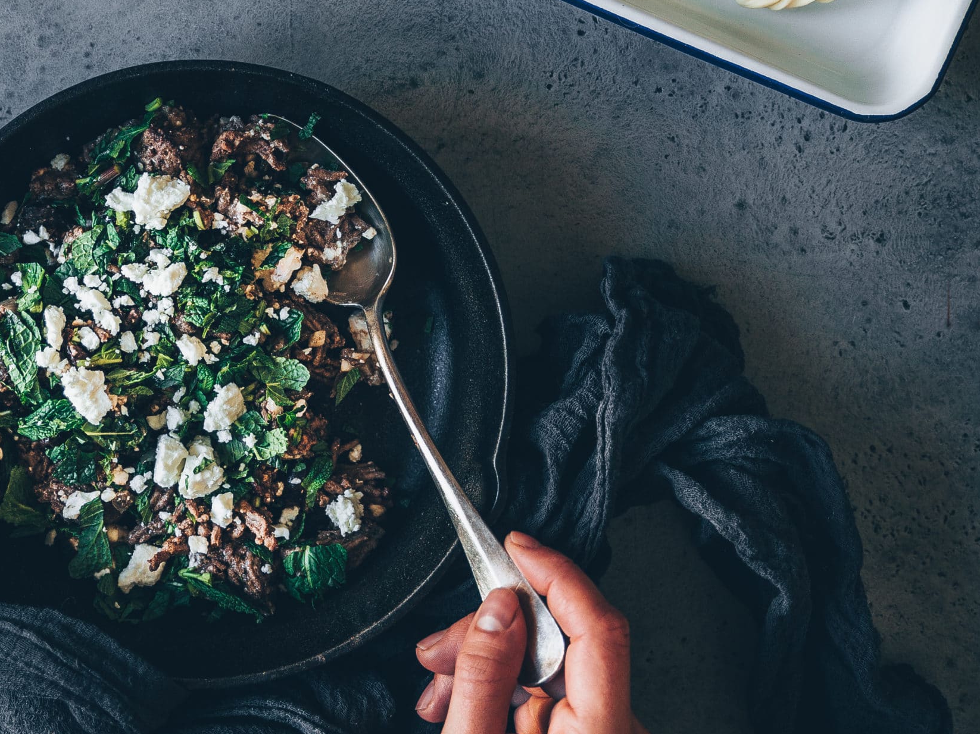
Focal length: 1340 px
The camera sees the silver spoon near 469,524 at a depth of 20.2 inches.
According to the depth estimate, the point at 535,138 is 24.2 inches from the camera.
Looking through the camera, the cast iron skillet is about 23.7 inches away.
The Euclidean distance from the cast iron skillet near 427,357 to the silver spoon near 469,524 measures 4.2 inches.
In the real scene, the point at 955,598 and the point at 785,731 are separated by 4.1 inches, point to point.
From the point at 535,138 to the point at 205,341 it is 6.9 inches.
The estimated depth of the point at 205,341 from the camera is 22.0 inches.
